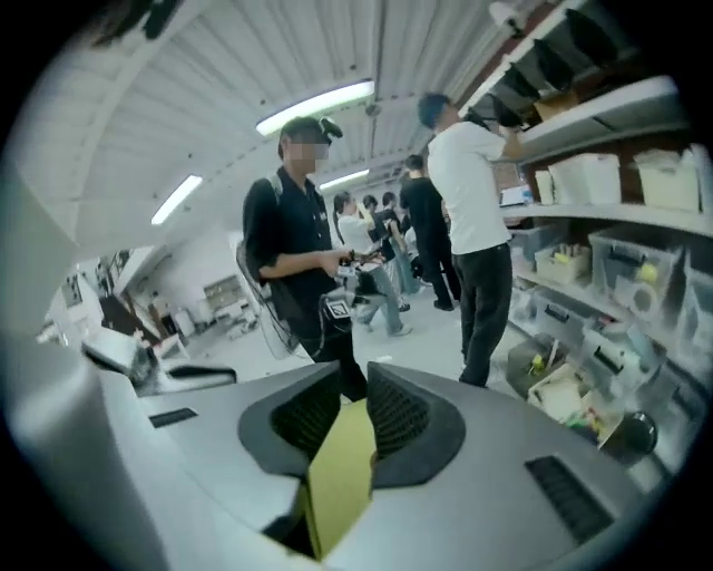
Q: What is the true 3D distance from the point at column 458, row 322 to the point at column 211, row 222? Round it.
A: 18ft
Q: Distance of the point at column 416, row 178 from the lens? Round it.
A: 5ft
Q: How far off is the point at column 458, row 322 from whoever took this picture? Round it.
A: 5ft
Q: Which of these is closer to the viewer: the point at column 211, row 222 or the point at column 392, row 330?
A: the point at column 392, row 330
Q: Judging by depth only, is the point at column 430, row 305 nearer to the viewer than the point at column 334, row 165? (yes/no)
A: yes
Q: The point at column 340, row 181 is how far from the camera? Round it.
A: 11ft
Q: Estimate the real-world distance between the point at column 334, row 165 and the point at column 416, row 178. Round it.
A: 9ft
